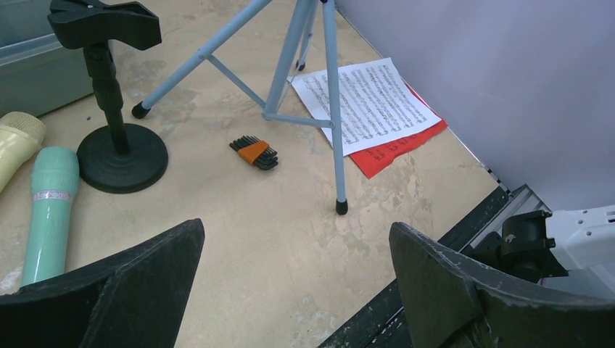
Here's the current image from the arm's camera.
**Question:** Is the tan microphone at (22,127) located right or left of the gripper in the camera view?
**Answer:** Left

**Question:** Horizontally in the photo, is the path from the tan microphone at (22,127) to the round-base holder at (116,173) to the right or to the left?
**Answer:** Right

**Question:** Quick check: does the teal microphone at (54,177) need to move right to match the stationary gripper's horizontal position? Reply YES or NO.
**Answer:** YES

